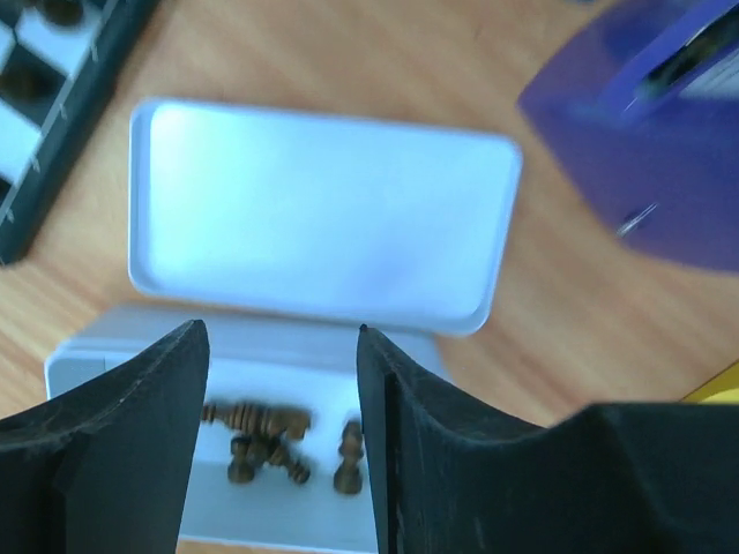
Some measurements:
How far off is the lid from whoever took this picture? (in centimeters)
25.7 cm
What would you say the width of the lid is? (in centimeters)
10.5 cm
What is the maximum extent of the lid? (in centimeters)
19.4 cm
